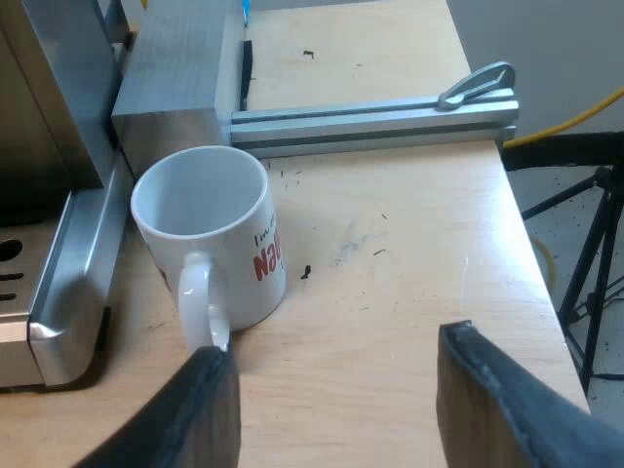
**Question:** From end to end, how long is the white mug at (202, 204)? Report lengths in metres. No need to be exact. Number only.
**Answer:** 0.12

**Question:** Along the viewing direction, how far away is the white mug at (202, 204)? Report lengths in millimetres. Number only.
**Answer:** 409

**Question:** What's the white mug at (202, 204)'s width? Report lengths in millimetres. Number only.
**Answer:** 76

